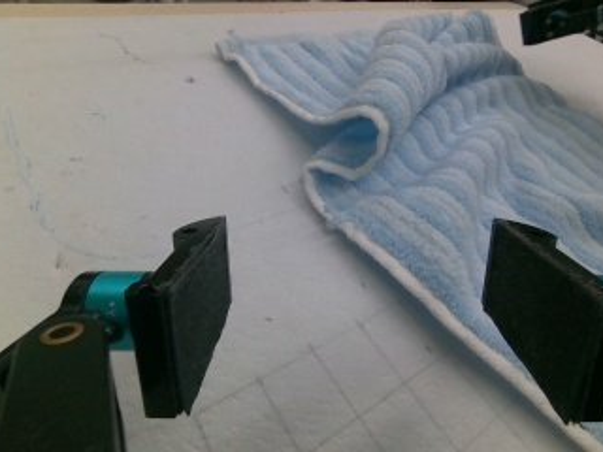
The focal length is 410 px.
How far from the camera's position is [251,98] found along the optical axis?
234 mm

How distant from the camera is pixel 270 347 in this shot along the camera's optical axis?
12.9 cm

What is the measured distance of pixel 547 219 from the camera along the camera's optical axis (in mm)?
199

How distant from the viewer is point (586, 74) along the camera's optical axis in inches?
15.31

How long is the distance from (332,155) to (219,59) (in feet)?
0.40

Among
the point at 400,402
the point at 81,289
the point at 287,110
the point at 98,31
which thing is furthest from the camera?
the point at 98,31

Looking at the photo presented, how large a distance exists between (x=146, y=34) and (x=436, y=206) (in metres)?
0.22

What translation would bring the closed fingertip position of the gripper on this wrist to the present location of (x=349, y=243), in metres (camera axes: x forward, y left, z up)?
(0.056, -0.005, -0.005)

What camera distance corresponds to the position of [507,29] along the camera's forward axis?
44.7 cm

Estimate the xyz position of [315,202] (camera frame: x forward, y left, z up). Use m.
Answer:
(0.178, -0.006, 0.010)

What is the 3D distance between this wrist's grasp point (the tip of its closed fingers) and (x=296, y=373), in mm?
48

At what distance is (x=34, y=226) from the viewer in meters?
0.15

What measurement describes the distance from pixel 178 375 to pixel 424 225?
0.401 feet

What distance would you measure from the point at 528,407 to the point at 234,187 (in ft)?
0.45

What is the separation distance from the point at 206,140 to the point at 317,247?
8.1cm

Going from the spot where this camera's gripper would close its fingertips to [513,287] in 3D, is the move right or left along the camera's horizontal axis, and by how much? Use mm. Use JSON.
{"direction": "right", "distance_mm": 33}

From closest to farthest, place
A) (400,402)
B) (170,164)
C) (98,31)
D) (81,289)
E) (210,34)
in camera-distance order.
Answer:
1. (81,289)
2. (400,402)
3. (170,164)
4. (98,31)
5. (210,34)

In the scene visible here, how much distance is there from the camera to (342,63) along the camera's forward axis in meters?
0.27

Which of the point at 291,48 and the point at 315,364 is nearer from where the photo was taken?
the point at 315,364

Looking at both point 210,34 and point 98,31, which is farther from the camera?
point 210,34

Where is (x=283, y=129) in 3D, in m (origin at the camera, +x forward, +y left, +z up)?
(0.218, 0.009, 0.052)

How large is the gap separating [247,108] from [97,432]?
7.92 inches

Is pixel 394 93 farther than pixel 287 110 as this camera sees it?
No

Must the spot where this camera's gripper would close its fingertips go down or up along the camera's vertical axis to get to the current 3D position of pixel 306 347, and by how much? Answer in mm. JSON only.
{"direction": "down", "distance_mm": 37}

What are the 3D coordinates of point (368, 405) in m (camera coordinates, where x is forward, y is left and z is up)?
(0.121, -0.020, -0.054)

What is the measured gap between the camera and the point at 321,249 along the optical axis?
16.2cm

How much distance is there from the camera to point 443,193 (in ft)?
0.59
